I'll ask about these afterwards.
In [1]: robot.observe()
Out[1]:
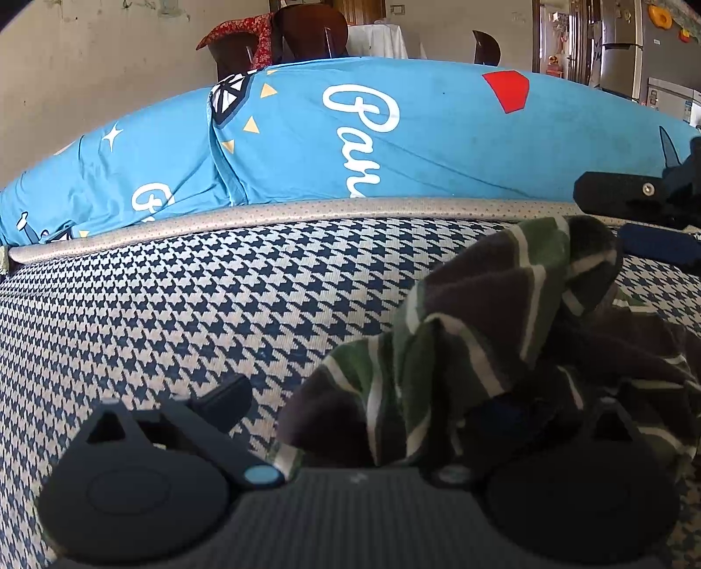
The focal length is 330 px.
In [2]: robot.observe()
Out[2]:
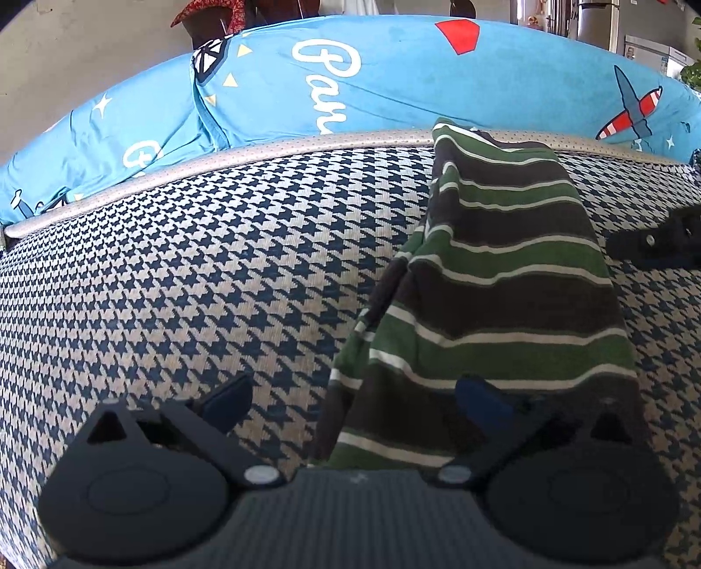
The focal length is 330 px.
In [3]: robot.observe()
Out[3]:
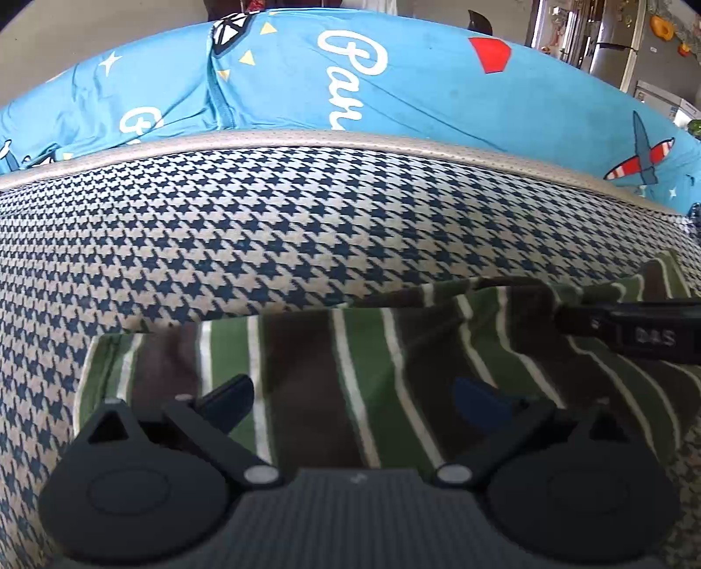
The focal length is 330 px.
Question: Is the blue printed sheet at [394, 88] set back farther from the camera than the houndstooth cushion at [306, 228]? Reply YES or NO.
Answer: YES

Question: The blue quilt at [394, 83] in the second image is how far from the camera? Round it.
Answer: Roughly 34 cm

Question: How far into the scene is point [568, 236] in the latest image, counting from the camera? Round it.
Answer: Roughly 27 cm

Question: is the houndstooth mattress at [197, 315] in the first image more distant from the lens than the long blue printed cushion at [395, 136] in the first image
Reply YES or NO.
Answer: NO

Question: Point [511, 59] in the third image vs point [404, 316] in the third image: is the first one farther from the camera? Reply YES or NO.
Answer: YES

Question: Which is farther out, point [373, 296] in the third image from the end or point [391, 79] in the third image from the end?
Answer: Point [391, 79] in the third image from the end

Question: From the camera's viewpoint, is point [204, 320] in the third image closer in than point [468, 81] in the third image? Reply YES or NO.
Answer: YES

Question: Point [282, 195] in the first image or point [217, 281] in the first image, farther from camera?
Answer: Point [282, 195] in the first image

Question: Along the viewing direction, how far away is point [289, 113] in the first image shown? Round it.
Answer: Roughly 32 cm

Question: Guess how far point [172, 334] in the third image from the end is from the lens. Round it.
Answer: Roughly 24 cm

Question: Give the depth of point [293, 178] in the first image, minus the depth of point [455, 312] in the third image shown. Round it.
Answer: 16 cm

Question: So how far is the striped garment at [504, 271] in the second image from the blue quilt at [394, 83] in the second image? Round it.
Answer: Roughly 29 cm

